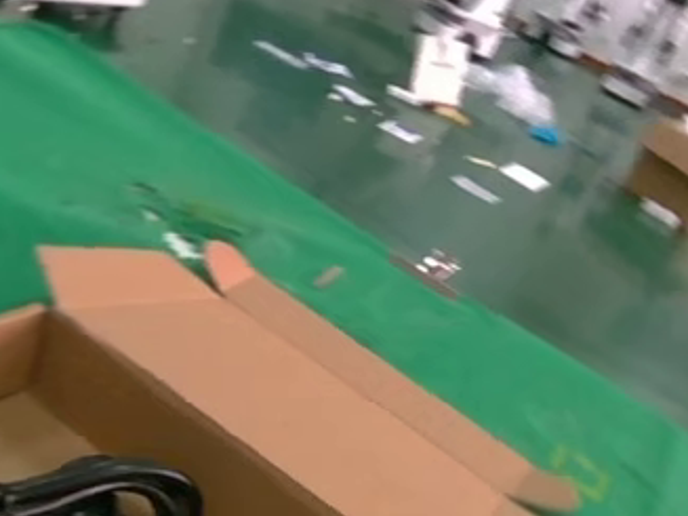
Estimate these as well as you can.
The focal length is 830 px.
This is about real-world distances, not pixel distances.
Q1. Measure the point at (657, 502) to the point at (480, 348), straight line. Roughly is fine.
A1. roughly 167 mm

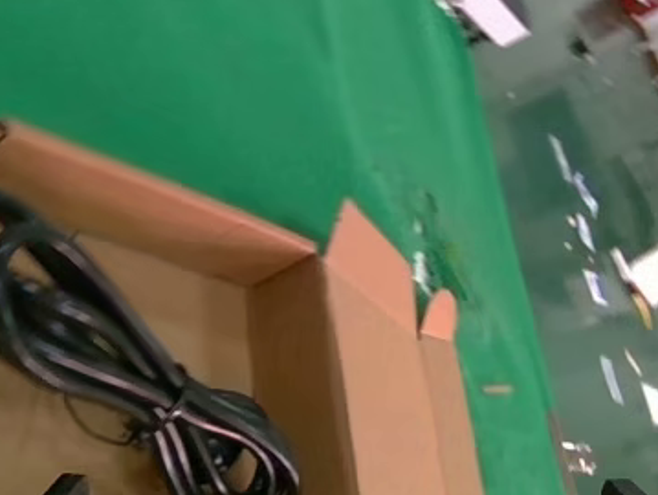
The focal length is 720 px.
Q2. Measure the point at (244, 468) to the point at (235, 140), straight line. Roughly is fine.
A2. roughly 192 mm

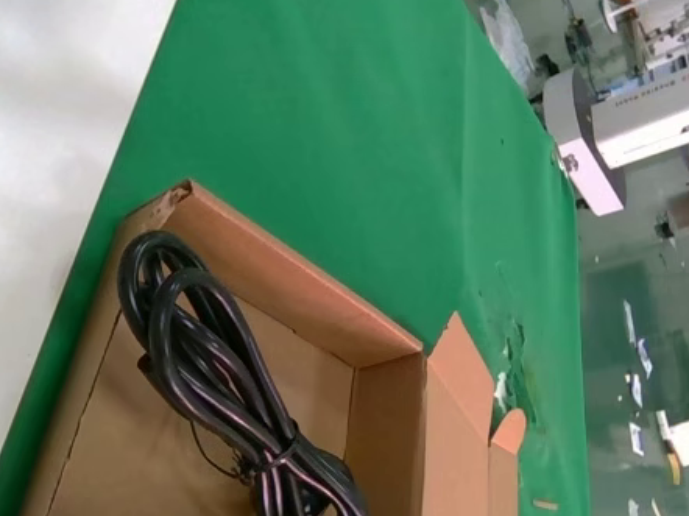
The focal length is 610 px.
Q3. Measure the point at (418, 385) to the point at (616, 487), straight line. Roughly is fine.
A3. roughly 2771 mm

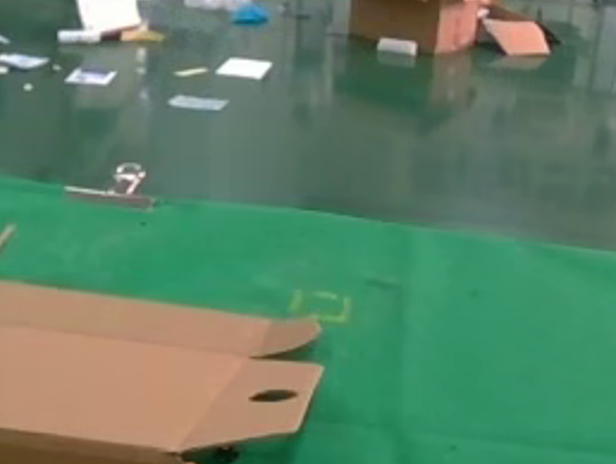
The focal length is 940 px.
Q4. Measure the point at (149, 101) to the point at (392, 34), straight line. Roughly is fine.
A4. roughly 1293 mm

